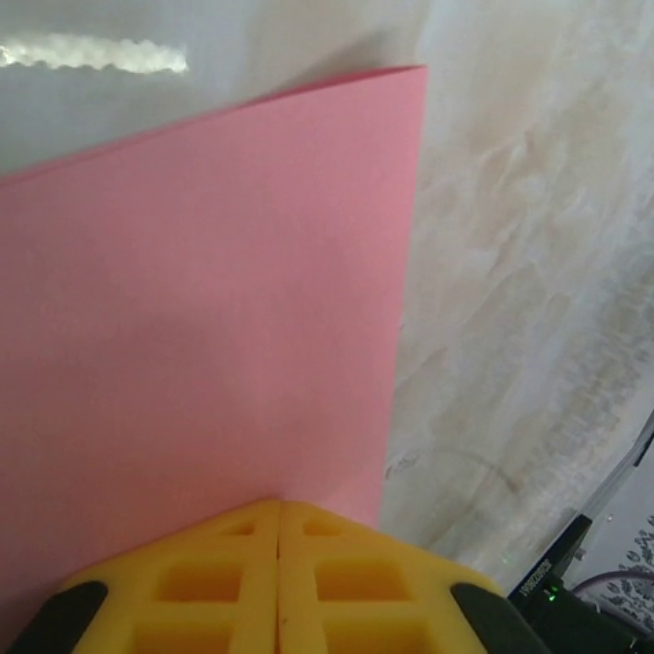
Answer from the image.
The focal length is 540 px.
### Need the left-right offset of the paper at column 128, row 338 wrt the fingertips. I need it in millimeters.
left: 15 millimeters

